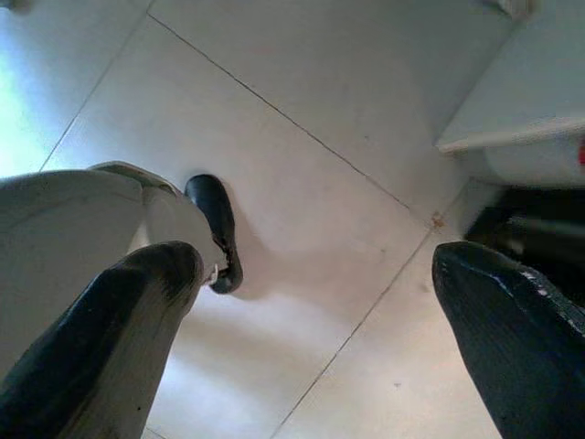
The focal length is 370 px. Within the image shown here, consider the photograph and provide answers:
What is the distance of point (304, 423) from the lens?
2.164 feet

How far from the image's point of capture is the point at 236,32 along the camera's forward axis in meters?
0.572

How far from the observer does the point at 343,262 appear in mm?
625

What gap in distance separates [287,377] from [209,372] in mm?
135

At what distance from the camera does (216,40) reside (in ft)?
1.879

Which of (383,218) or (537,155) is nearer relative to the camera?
(537,155)

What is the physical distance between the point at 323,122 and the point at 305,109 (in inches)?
1.35

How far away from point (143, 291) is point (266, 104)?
0.551 meters

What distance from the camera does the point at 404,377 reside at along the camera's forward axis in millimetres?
657

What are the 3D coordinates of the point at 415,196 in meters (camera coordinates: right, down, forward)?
(0.207, -0.036, 0.619)

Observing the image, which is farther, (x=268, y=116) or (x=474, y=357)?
(x=268, y=116)

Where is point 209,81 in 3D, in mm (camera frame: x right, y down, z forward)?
(-130, -214, 581)

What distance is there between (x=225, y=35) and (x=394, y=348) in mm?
592

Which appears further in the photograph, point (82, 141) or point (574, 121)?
point (82, 141)

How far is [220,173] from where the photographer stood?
1.970ft

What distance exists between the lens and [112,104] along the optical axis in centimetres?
58.2

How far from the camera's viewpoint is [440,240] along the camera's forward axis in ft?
2.065

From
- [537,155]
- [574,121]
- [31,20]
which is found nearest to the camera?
[574,121]

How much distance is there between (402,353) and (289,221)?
30.8 cm

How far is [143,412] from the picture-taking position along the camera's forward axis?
3.07 inches

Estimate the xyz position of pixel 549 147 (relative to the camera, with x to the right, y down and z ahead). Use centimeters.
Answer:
(28.0, -7.6, 40.0)

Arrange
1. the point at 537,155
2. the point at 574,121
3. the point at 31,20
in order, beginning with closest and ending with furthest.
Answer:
the point at 574,121, the point at 537,155, the point at 31,20

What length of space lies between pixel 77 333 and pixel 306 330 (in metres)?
0.605
